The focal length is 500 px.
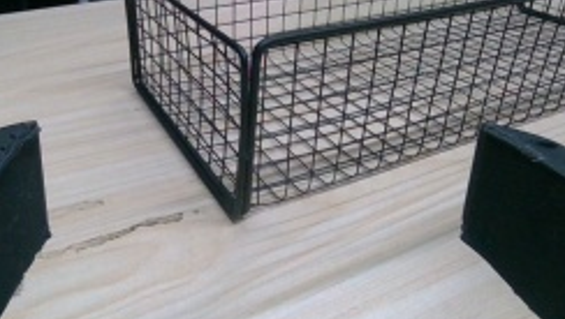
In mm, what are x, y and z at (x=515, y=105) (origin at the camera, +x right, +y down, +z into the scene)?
(138, -34, 321)

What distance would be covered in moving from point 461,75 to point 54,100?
0.881 ft

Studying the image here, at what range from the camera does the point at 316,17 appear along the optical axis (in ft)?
1.485

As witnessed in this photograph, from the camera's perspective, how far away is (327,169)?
25.4 cm

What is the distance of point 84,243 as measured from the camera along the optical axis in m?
0.199

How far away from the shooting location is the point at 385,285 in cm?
19.6

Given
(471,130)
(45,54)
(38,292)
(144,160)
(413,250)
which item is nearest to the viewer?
(38,292)

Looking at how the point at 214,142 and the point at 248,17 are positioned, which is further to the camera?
the point at 248,17

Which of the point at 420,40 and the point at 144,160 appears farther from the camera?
the point at 420,40

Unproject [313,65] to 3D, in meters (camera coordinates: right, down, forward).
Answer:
(0.021, -0.066, 0.357)

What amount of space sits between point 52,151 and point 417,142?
0.195m

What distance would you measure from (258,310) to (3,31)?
350 millimetres

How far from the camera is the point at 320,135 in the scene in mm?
259

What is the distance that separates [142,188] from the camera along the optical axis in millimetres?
231

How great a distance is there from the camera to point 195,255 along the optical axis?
0.200m

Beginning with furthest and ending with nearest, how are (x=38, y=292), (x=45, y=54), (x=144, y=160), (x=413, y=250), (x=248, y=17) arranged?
(x=248, y=17) → (x=45, y=54) → (x=144, y=160) → (x=413, y=250) → (x=38, y=292)

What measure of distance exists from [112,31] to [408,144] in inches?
10.33

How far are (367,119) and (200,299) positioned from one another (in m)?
0.150

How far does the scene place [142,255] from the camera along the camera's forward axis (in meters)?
0.197

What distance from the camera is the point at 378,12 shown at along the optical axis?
1.551 feet

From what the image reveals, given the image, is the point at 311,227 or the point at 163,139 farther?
the point at 163,139

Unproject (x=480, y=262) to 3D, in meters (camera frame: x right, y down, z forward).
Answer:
(0.075, 0.039, 0.210)

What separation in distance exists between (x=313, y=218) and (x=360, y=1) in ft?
1.103
